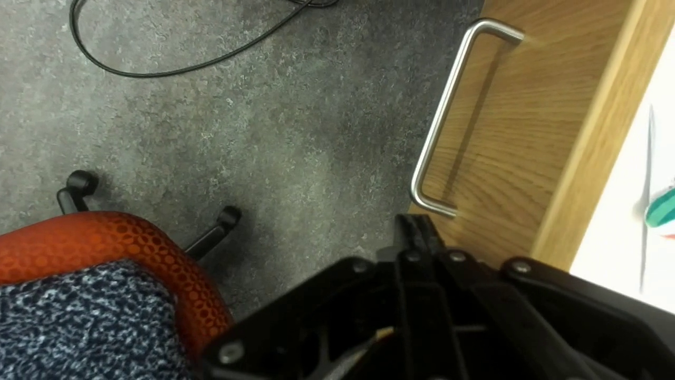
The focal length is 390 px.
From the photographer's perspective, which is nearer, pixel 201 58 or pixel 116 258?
pixel 116 258

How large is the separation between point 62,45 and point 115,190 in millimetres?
348

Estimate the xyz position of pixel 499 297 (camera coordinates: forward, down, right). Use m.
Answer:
(0.098, 0.027, 0.041)

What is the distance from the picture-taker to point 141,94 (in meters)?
0.907

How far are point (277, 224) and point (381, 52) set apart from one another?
49.2 cm

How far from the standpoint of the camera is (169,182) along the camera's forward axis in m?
0.940

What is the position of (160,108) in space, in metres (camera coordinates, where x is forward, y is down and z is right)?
(0.914, -0.194, -0.422)

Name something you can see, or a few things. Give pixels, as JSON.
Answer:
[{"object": "handle", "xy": [440, 116]}]

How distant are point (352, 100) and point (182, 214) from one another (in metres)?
0.503

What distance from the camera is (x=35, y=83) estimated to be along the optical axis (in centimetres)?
89.4

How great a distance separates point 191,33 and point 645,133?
2.938ft

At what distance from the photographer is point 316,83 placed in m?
0.930

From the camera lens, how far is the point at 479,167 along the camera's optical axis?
0.692ft

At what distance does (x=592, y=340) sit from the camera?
0.337 ft

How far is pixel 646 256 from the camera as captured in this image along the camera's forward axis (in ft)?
0.960

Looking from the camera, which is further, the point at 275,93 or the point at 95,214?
the point at 275,93

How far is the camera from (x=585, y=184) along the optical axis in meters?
0.149

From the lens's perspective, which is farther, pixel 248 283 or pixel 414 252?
pixel 248 283
